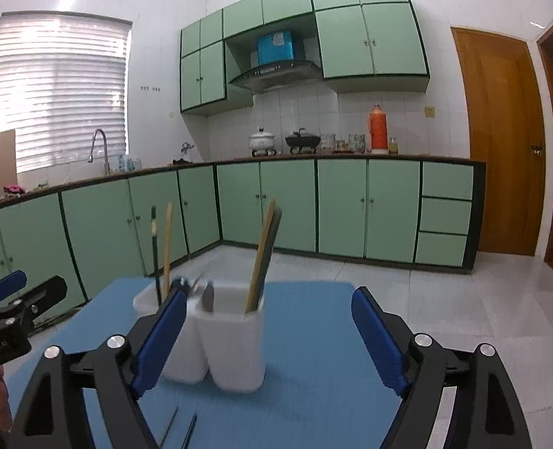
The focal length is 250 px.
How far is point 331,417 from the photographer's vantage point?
0.21 metres

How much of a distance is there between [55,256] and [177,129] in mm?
1777

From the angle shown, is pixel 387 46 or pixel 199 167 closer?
pixel 387 46

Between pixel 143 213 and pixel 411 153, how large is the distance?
2.12m

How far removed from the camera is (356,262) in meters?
1.75

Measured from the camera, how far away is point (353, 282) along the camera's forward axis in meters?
1.49

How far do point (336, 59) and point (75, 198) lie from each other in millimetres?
1943

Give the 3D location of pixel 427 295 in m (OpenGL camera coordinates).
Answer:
(0.891, -0.416, -1.229)

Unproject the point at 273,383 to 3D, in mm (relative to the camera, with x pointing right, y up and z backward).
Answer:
(-3, -201, -269)

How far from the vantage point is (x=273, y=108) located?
2.30 m

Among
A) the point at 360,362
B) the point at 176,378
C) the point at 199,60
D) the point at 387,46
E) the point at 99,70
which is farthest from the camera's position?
the point at 199,60

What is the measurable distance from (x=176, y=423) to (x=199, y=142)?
2.78m

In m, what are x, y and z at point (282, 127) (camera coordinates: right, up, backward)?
(0.062, 0.944, -2.316)

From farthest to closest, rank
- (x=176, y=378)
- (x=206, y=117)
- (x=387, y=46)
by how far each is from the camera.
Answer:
(x=206, y=117) → (x=387, y=46) → (x=176, y=378)

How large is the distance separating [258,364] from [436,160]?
1564 mm

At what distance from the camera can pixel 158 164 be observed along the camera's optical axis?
2.16 metres

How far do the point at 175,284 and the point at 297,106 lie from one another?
2258mm

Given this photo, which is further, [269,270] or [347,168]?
[269,270]

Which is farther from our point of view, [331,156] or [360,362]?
[331,156]

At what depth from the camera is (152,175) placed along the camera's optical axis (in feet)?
5.12

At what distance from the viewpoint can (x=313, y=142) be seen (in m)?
1.92

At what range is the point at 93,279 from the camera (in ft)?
3.94

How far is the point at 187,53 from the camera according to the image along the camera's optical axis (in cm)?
207.8
